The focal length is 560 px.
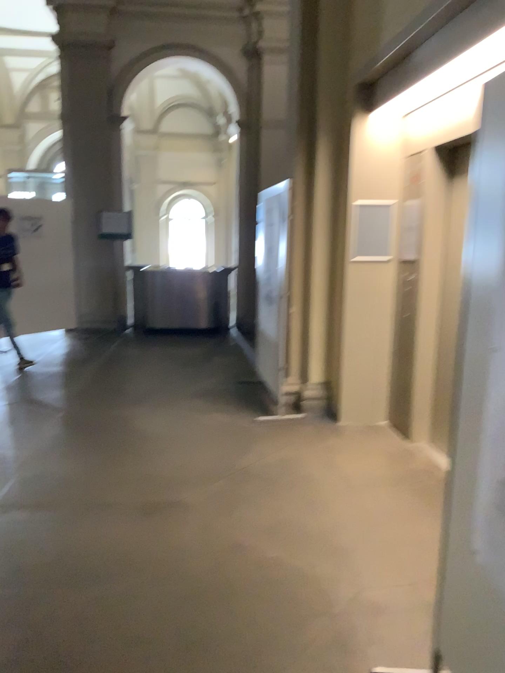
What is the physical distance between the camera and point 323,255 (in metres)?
4.86

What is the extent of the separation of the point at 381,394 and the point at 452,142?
2.01 meters

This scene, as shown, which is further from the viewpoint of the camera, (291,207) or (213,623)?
(291,207)

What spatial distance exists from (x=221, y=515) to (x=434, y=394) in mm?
1845

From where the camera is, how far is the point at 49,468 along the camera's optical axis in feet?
11.7

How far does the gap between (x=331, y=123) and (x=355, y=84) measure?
41cm

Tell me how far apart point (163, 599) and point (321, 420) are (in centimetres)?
254

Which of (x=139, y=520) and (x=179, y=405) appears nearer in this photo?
(x=139, y=520)

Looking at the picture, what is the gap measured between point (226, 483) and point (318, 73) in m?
3.36

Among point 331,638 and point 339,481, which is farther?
point 339,481

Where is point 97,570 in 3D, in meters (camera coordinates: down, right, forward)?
(1.05, -0.70, 2.50)

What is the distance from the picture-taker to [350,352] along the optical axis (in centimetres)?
450

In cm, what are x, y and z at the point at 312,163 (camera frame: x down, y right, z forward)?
(-144, 50, 470)

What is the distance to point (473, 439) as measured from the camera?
161 cm

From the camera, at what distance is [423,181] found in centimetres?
394

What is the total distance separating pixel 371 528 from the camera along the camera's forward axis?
290cm

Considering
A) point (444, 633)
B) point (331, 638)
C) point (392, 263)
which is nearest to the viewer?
point (444, 633)

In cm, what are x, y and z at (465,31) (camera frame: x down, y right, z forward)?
(-147, 103, 271)

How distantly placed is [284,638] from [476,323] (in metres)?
1.38

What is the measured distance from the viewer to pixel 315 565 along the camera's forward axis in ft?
8.43

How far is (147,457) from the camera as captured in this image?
3.78m

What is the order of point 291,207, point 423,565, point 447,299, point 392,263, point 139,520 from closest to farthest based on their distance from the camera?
point 423,565 → point 139,520 → point 447,299 → point 392,263 → point 291,207

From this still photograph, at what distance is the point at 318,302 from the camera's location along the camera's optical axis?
16.1ft
